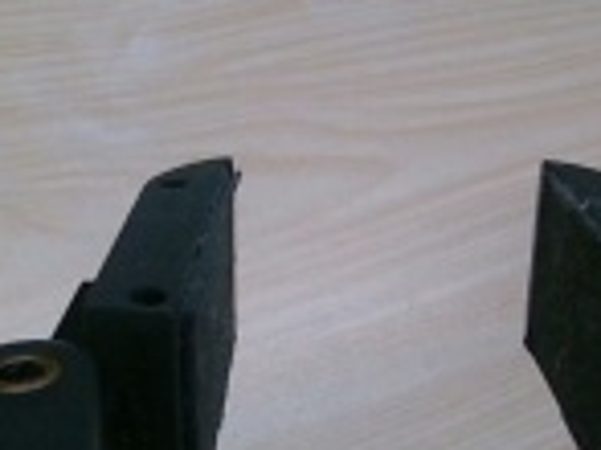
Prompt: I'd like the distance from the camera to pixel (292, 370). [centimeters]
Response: 23.3 cm

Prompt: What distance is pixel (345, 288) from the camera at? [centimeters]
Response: 25.4 cm

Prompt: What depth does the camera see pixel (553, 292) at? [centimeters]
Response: 10.6 cm

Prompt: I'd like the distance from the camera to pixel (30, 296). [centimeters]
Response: 23.0 cm

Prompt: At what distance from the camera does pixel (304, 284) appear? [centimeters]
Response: 25.2 cm

